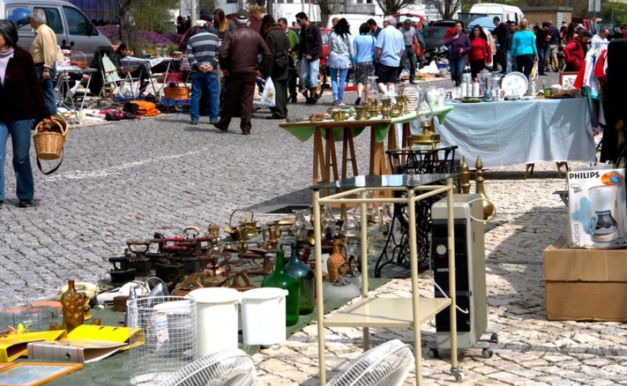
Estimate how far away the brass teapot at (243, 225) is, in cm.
837.5
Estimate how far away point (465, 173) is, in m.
7.72
